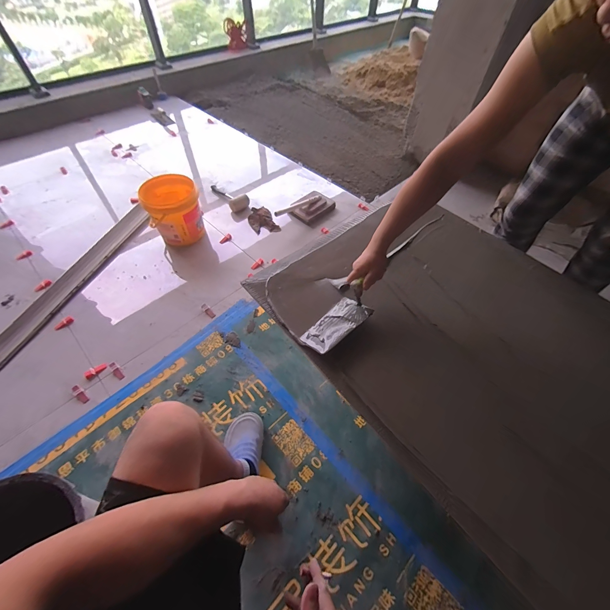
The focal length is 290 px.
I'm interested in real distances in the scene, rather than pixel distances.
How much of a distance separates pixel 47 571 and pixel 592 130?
1.218 meters

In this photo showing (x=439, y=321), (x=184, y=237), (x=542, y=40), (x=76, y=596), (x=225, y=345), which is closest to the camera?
(x=76, y=596)

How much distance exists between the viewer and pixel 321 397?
38.26 inches

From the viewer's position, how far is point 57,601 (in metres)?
0.279

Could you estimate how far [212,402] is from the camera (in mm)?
952

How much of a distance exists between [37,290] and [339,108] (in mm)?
2402

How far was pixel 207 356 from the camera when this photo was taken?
106.1cm

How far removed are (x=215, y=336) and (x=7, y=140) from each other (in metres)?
2.079

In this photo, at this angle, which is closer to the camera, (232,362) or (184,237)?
(232,362)

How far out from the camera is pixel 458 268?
86.7 centimetres

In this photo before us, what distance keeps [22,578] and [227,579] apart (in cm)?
27.5

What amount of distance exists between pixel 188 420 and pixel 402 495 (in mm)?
668

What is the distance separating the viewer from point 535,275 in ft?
2.763

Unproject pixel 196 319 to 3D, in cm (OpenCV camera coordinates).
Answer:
(-42.8, 5.6, 114.4)

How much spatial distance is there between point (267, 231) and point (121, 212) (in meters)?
0.851

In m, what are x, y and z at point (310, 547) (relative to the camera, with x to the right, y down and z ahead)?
(0.013, 0.610, 0.728)

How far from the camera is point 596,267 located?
0.823 metres

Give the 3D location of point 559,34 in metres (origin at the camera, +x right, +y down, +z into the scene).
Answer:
(0.395, -0.419, 0.449)

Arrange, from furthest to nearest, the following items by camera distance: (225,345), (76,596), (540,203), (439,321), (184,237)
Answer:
(184,237) → (225,345) → (540,203) → (439,321) → (76,596)

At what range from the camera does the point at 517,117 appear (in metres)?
0.542

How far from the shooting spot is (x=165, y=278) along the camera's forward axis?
1.271 meters

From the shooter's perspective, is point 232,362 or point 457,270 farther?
point 232,362

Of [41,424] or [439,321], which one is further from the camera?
[41,424]
